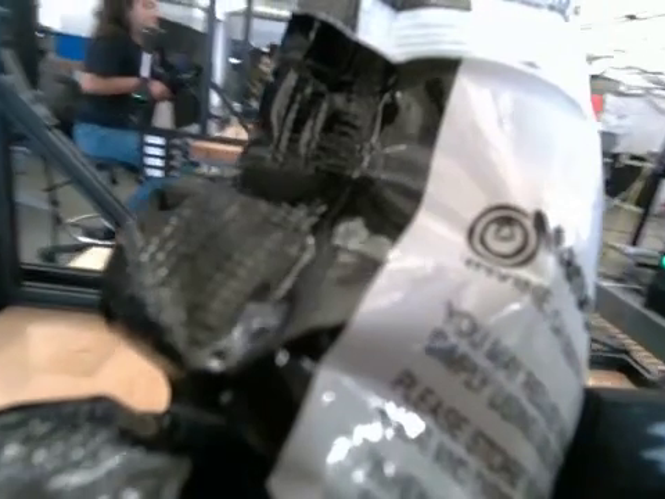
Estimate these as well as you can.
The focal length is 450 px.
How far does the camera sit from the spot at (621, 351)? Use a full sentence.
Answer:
Along the camera's viewing axis, the spot at (621, 351) is 54.4cm out.
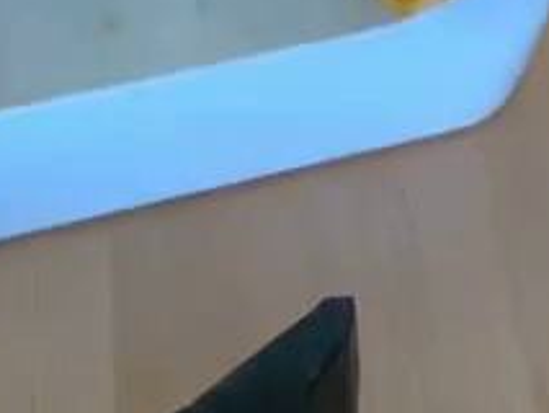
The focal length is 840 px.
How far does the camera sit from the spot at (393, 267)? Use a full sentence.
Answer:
Along the camera's viewing axis, the spot at (393, 267) is 19.9cm out.
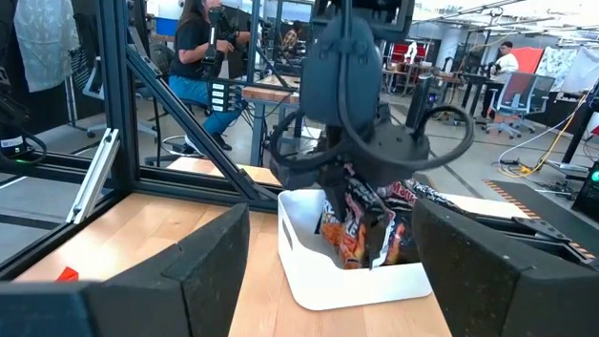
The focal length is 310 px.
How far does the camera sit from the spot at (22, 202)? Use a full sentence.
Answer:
Along the camera's viewing axis, the spot at (22, 202) is 166.1cm out.
